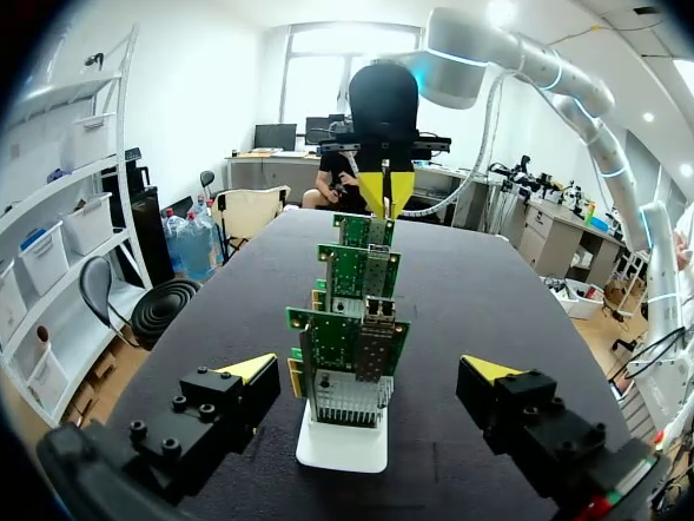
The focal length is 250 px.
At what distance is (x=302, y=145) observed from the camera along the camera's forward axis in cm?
290.3

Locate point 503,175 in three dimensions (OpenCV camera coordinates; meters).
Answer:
(1.540, -0.874, 2.008)

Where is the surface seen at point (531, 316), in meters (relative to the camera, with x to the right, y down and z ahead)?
(0.328, 0.099, 0.344)

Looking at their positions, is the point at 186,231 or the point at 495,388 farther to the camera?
the point at 186,231

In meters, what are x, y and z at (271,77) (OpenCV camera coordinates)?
(-1.062, -2.443, 2.540)

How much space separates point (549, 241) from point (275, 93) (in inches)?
137.57

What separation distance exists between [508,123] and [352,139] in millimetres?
3183

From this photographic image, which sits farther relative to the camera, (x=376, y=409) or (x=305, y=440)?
(x=305, y=440)

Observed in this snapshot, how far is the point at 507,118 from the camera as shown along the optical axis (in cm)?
219.9

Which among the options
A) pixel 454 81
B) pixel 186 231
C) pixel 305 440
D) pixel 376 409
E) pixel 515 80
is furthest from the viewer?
pixel 515 80

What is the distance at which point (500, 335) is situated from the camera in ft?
1.01

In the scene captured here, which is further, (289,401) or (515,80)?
(515,80)

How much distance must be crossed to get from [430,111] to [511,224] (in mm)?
1619

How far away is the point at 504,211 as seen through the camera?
2.13m

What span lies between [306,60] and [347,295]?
350.7cm

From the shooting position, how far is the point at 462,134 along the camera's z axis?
8.120ft

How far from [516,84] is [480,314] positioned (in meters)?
3.33

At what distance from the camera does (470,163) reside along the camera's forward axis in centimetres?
259.3

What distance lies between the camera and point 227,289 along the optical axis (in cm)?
36.9

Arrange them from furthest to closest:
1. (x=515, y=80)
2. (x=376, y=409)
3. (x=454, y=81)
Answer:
1. (x=515, y=80)
2. (x=454, y=81)
3. (x=376, y=409)

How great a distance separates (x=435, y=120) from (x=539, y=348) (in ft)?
9.67

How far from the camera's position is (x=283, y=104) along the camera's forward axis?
275.0 cm

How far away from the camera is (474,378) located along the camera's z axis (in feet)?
0.28
